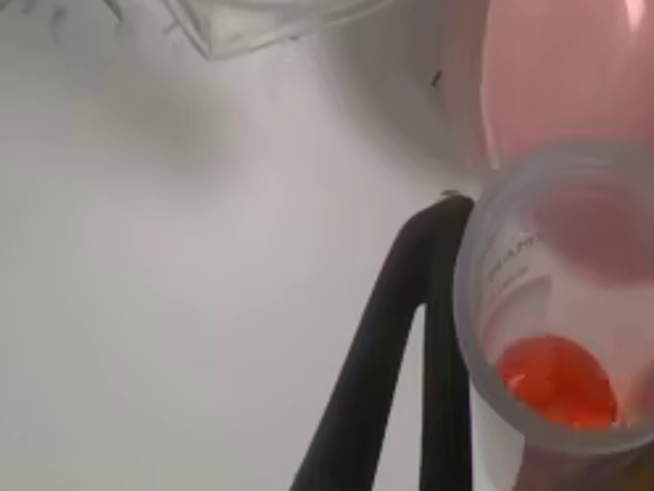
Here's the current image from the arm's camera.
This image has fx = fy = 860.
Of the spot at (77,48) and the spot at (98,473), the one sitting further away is the spot at (98,473).
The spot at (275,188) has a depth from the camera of 29.0 cm.
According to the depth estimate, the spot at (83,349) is 28.4 cm from the camera.
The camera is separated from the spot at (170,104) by 27.0 cm.
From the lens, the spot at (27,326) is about 27.6 cm away.
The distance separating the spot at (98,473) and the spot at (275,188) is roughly 11.0 cm.
